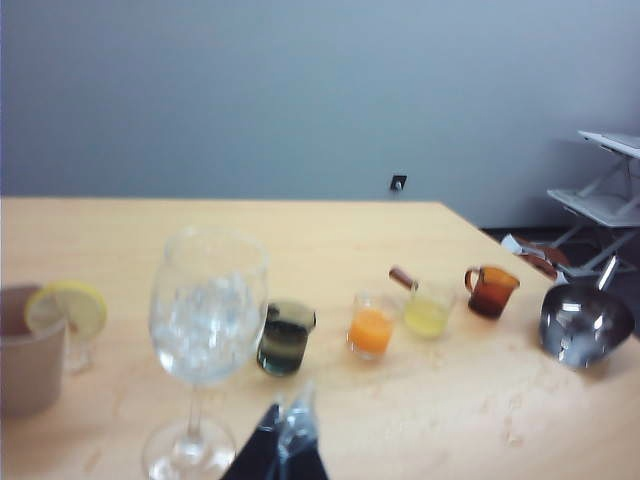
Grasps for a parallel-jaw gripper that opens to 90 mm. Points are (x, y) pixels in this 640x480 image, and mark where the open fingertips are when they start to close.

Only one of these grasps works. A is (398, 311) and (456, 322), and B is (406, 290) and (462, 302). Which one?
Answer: A

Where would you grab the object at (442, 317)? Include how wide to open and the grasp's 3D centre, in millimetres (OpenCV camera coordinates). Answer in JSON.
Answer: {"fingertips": [[397, 300], [456, 312]], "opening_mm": 86, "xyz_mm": [139, 93, 641]}

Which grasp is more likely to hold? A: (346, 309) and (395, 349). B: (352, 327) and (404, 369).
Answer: A

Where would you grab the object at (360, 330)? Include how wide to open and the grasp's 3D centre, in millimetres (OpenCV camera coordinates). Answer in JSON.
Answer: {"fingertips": [[335, 330], [395, 334]], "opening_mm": 78, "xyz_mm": [47, 112, 560]}

